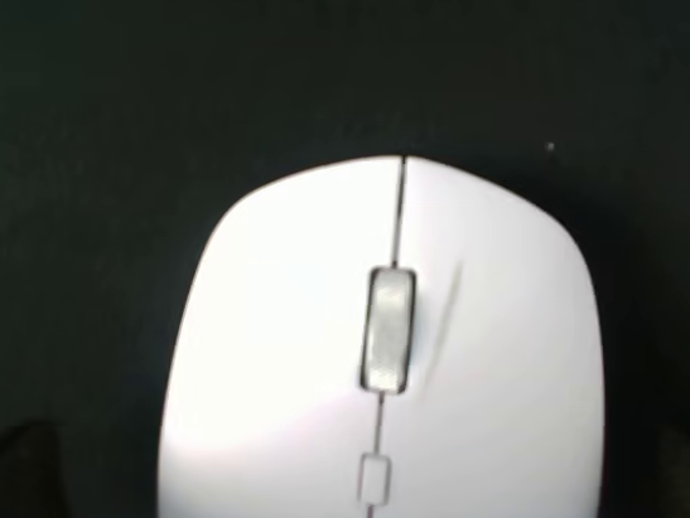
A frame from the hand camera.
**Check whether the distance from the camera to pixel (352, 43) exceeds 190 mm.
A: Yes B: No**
B

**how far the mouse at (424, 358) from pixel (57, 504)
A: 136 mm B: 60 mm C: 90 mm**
B

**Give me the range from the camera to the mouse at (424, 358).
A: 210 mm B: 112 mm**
B

